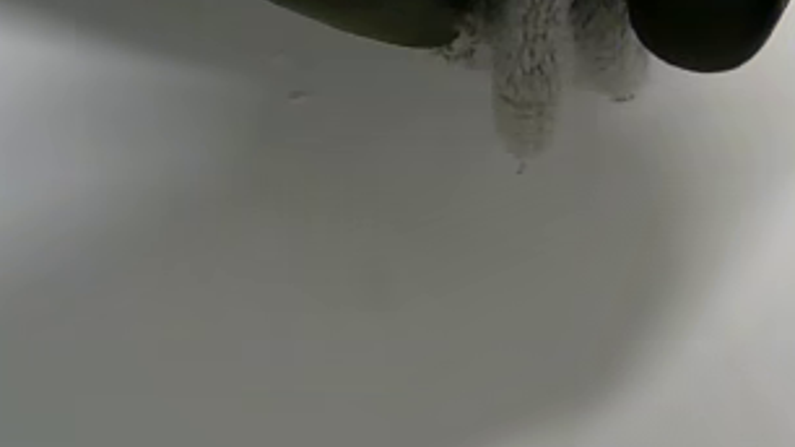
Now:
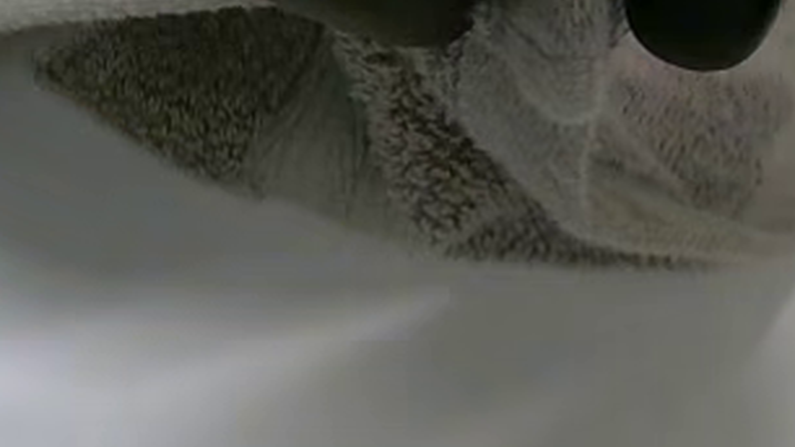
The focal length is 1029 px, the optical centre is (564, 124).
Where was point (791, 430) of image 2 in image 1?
[535, 340]
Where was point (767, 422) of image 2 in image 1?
[508, 327]
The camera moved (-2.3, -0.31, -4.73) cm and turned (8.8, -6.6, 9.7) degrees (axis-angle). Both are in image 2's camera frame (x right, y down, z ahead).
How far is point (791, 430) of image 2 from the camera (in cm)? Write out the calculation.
Match in image 1: (535, 340)
Lens distortion: small
With the camera's turn undone = (535, 340) rotated by (-8.8, 6.6, -9.7) degrees = (708, 505)
Parallax in x = 708 - 791 = -83 px
Pixels from centre = 708 - 564 = 144 px
Depth = (focal length × move right - pixels from centre × move ahead) / parallax = (1029 × (-2.3) - 144 × (-4.73)) / (-83) = (-2366.7 - (-681.12)) / (-83) = -1685.58 / (-83) = 20.3 cm
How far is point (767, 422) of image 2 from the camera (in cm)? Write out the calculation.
Match in image 1: (508, 327)
Lens distortion: small
With the camera's turn undone = (508, 327) rotated by (-8.8, 6.6, -9.7) degrees = (677, 495)
Parallax in x = 677 - 767 = -90 px
Pixels from centre = 677 - 564 = 113 px
Depth = (focal length × move right - pixels from centre × move ahead) / parallax = (1029 × (-2.3) - 113 × (-4.73)) / (-90) = (-2366.7 - (-534.49)) / (-90) = -1832.21 / (-90) = 20.4 cm
